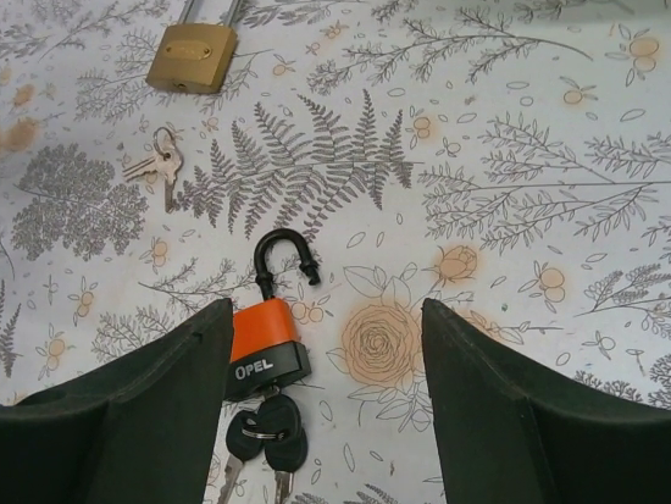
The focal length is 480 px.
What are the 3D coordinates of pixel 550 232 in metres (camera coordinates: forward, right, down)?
(0.234, 0.105, -0.010)

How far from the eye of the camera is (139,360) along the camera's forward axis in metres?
0.094

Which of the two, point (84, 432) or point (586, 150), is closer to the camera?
point (84, 432)

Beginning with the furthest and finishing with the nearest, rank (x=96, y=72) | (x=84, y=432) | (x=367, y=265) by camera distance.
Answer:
(x=96, y=72)
(x=367, y=265)
(x=84, y=432)

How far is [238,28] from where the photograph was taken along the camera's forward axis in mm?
334

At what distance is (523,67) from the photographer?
26.1cm

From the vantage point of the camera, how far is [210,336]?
0.119 metres

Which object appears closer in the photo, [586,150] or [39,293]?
[586,150]

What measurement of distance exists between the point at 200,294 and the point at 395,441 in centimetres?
13.8

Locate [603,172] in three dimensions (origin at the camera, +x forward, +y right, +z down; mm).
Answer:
(233, 131, -39)

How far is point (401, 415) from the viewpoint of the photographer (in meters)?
0.232

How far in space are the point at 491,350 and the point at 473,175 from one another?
168 mm

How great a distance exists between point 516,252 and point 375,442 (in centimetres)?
11.6

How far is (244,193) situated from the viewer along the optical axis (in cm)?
29.4

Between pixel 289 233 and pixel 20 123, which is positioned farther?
pixel 20 123

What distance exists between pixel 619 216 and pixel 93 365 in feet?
1.002

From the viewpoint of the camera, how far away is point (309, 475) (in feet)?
0.778

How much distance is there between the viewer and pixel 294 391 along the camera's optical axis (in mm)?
251

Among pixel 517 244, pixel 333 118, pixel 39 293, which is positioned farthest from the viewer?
pixel 39 293

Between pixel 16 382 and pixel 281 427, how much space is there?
20.0cm

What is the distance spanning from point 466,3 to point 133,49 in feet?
0.806

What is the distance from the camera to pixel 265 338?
0.241m

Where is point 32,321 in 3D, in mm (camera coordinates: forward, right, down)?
(319, -205, 47)
